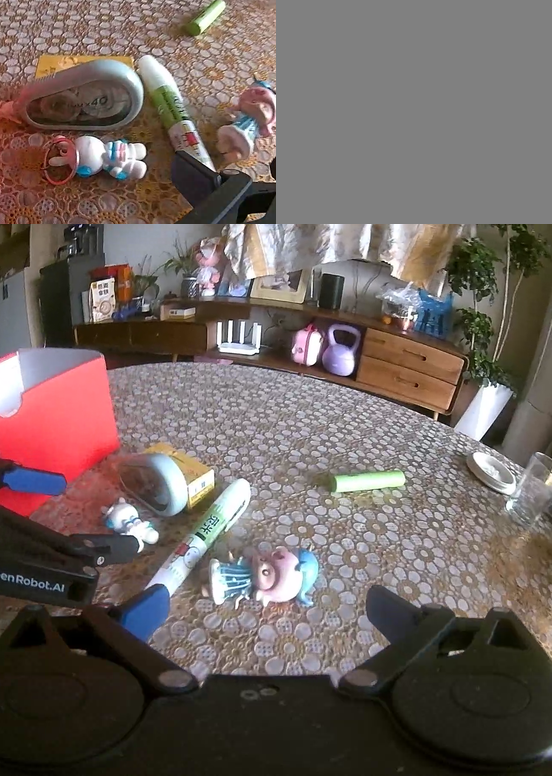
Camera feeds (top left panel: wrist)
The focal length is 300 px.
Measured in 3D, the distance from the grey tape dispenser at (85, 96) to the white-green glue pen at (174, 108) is 62 millimetres.
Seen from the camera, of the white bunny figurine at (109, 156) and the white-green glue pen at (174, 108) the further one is the white-green glue pen.
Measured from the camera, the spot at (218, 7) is 331 millimetres away.
